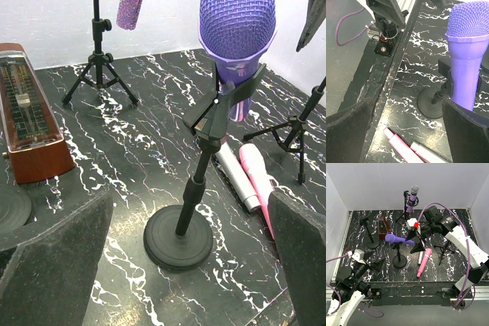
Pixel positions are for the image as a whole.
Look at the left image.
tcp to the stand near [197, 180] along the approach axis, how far roughly 10.6 cm
